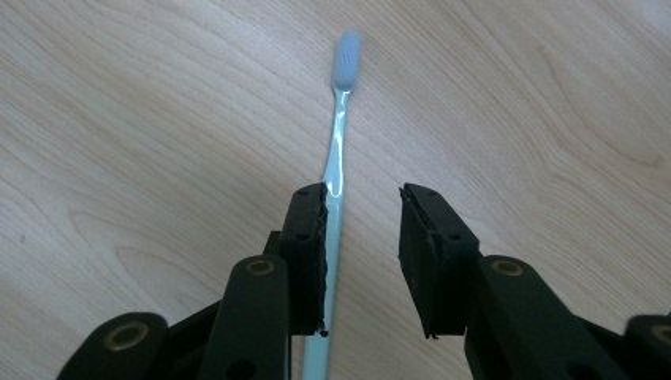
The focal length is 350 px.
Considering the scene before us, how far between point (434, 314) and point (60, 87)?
0.20 m

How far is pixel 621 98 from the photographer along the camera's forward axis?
0.632ft

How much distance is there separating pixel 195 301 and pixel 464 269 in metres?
0.15

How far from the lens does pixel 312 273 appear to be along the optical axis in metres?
0.07

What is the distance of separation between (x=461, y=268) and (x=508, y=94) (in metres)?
0.15

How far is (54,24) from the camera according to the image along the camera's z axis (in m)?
0.17

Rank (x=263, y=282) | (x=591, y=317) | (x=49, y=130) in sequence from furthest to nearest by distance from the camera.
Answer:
(x=591, y=317) → (x=49, y=130) → (x=263, y=282)

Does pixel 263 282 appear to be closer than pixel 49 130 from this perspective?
Yes

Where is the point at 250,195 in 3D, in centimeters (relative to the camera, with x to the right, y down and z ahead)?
(-4.4, 0.3, 18.0)

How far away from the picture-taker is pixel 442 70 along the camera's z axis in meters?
0.18

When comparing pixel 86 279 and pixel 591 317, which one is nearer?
pixel 86 279

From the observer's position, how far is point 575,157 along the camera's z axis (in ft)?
0.63

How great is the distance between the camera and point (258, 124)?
0.586 feet

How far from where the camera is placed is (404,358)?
0.627 feet

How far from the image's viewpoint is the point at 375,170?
0.18 metres

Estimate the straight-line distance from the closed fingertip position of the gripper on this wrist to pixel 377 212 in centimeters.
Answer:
7.5

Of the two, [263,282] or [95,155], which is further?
[95,155]

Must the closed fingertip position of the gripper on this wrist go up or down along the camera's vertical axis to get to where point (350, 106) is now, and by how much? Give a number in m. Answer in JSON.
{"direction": "up", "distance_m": 0.050}

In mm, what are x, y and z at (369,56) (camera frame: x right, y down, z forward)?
(18, -70, 181)

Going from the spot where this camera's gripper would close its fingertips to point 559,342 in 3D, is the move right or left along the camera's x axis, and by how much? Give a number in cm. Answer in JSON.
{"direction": "right", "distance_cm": 2.4}

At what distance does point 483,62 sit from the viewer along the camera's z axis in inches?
7.33

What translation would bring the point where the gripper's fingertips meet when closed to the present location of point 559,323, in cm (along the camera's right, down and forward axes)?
(2.7, 1.5, -5.8)

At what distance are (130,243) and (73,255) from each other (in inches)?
1.14

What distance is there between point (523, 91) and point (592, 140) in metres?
0.05

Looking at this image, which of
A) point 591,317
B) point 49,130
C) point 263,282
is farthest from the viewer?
point 591,317

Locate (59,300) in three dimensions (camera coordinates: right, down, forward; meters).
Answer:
(-0.141, 0.057, 0.175)
